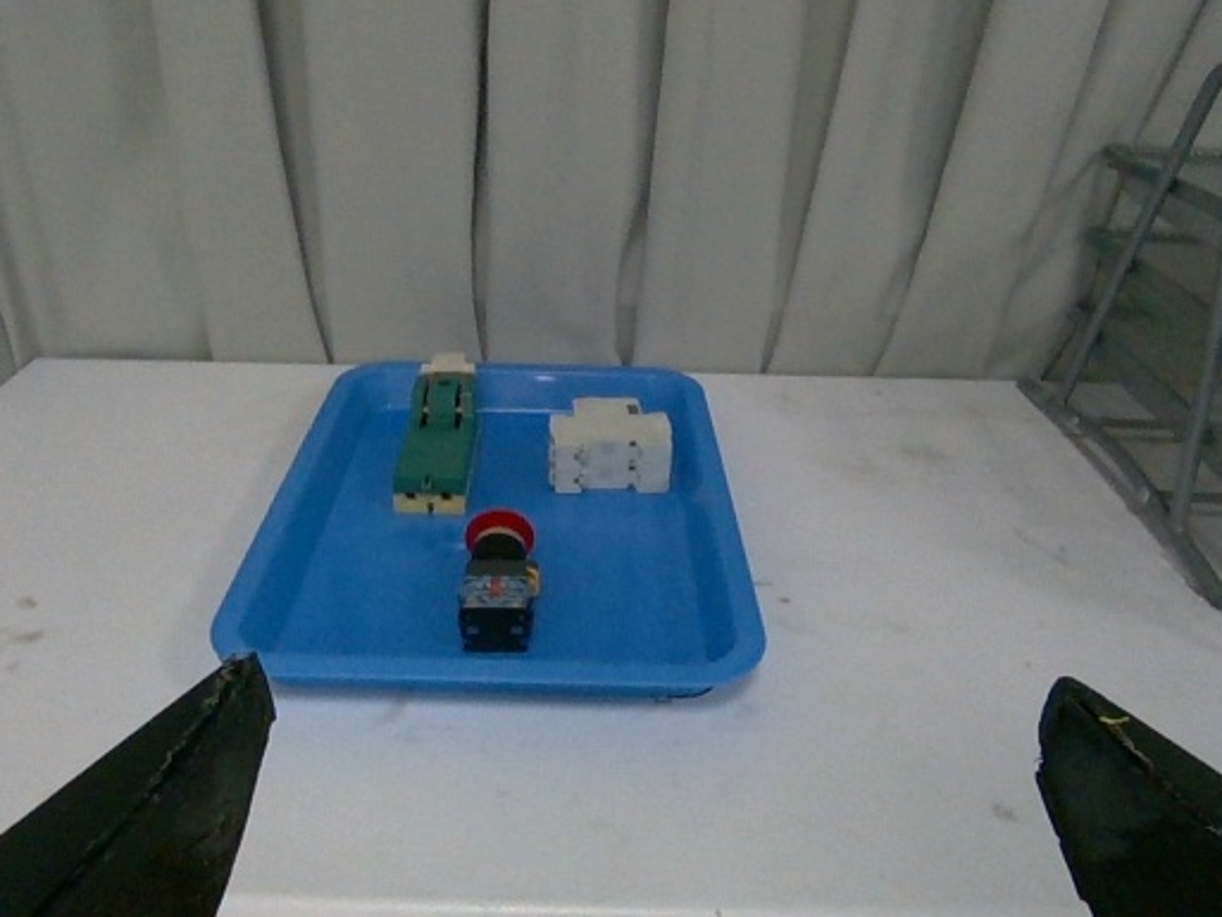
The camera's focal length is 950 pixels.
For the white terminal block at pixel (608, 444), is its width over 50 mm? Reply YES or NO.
YES
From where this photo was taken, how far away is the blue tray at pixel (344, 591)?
52.7 cm
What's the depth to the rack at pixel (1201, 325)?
56.6 cm
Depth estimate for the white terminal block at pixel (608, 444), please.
59.7 cm
